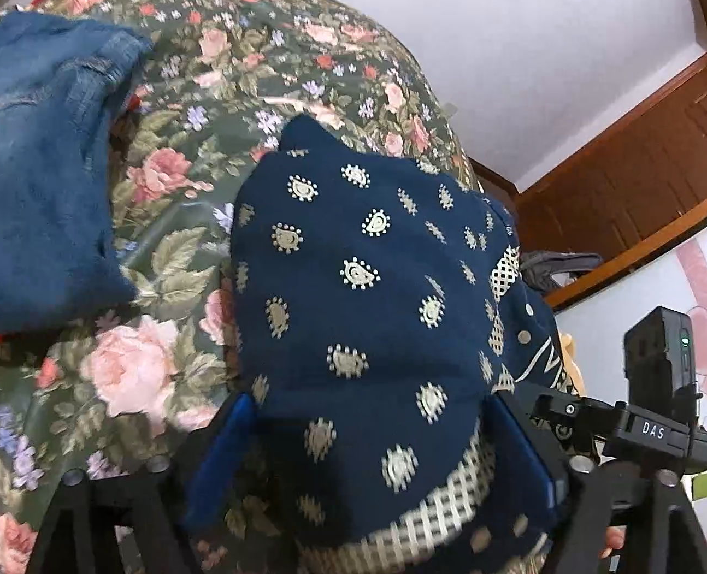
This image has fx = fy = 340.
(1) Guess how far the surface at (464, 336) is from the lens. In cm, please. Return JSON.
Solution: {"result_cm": 11.3}
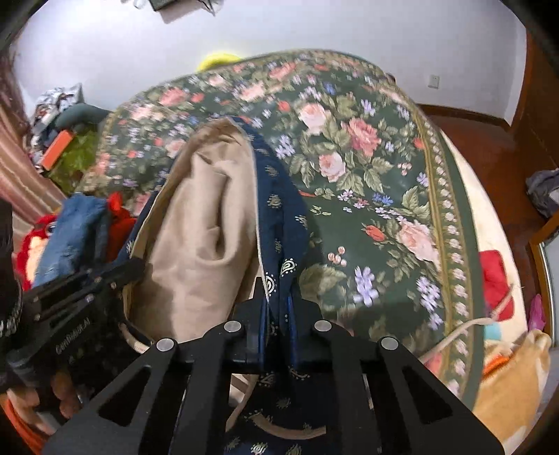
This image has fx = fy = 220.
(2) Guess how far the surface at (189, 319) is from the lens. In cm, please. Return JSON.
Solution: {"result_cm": 14.2}
